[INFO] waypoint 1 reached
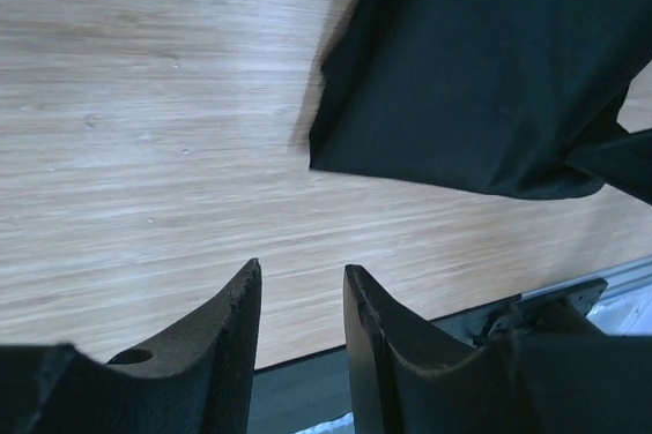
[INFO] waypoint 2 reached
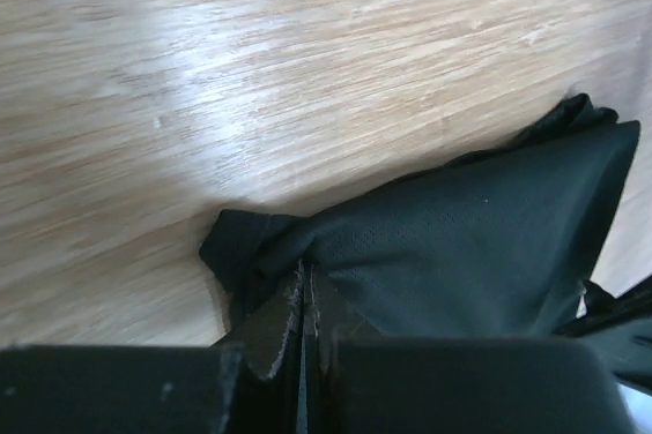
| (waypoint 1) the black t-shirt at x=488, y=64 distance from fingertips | 19.8 cm |
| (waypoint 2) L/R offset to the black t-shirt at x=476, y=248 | right by 7.4 cm |
